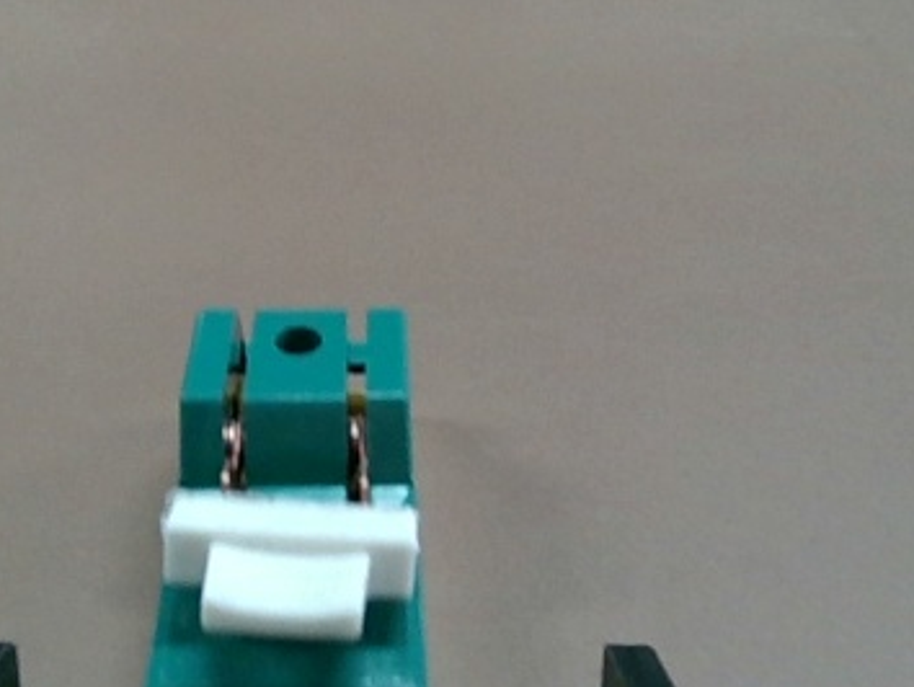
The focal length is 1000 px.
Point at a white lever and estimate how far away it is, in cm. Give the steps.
Pixel: (293, 572)
Edge pixels: (164, 558), (413, 574)
Size in the image = sqrt((413 - 164)**2 + (574 - 558)**2) = 250 px
Physical size ~ 3.7 cm
Distance = focal length * physical size / size in the image = 1000 * 3.7 / 250 = 14.8 cm
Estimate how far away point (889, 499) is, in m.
0.22
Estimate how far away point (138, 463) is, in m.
0.23
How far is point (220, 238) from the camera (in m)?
0.30
